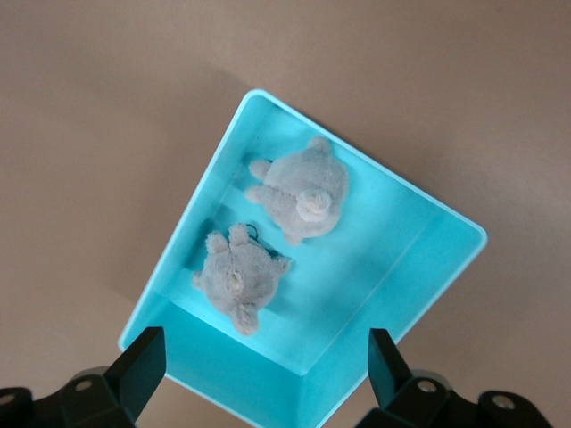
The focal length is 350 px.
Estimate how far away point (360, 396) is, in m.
0.488
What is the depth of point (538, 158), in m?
0.364
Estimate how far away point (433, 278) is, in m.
0.335
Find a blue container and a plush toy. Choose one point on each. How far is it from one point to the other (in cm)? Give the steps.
Blue container: pixel (397, 247), depth ≈ 41.2 cm
Plush toy: pixel (302, 192), depth ≈ 31.3 cm
Offset across the image ≈ 13.2 cm
Depth offset = 41.2 - 31.3 = 9.9 cm
Distance = sqrt(offset across the image^2 + depth offset^2) = sqrt(13.2^2 + 9.9^2) = 16.5 cm
